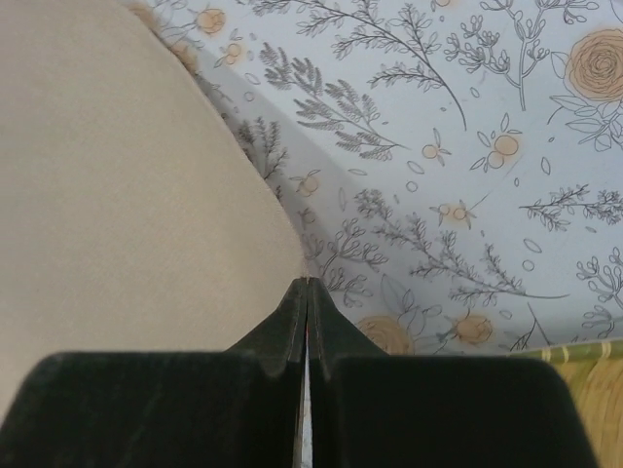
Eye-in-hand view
greater camera distance (the spot at (73,433), the spot at (248,275)) = The spot at (248,275)
the spot at (283,91) distance from viewpoint = 24 cm
direct distance the spot at (283,91)–the spot at (540,96) = 15 cm
more distant: the spot at (103,236) or the spot at (540,96) = The spot at (103,236)
the spot at (16,109) depth from viewpoint = 27 cm
